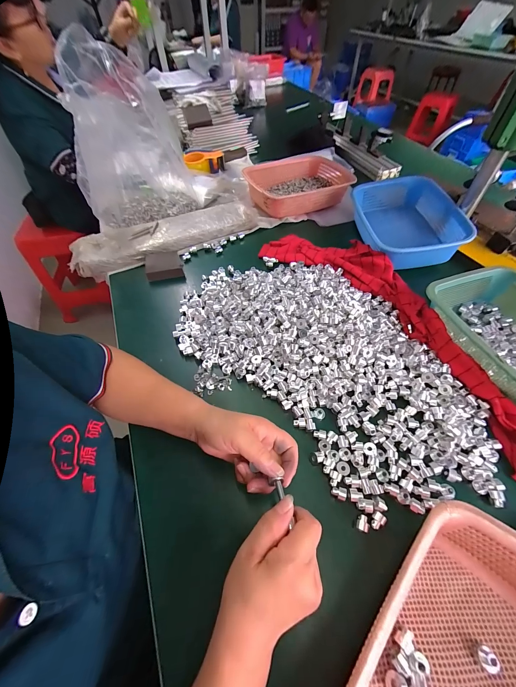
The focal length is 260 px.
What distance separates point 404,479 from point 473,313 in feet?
1.195

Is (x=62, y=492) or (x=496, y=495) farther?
(x=496, y=495)

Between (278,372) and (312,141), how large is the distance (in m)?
0.984

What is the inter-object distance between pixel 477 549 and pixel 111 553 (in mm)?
384

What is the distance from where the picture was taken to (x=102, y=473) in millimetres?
271

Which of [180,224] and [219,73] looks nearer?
[180,224]

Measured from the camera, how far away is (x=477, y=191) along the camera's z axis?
0.540 metres

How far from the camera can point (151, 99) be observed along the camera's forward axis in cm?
68.7

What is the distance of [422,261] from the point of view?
0.572 metres

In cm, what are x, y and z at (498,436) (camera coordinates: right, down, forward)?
(34.9, 13.5, 37.3)

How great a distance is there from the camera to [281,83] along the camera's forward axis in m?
1.494

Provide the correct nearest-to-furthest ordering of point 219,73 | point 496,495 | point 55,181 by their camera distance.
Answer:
point 496,495
point 55,181
point 219,73

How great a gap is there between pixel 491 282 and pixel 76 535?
2.376 ft

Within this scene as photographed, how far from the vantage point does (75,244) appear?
0.584 m

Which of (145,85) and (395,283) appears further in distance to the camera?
(145,85)

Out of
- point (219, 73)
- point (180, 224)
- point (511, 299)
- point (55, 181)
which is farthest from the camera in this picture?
point (219, 73)

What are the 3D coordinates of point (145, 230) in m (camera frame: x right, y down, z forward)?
(-0.273, -0.274, 0.622)

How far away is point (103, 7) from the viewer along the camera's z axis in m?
1.690

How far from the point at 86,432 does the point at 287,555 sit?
227 millimetres

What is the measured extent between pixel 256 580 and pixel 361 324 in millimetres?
376

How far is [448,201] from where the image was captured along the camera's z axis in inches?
25.49

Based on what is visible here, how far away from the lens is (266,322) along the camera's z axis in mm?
460

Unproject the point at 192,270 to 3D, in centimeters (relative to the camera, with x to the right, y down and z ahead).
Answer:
(-15.2, -17.0, 60.1)
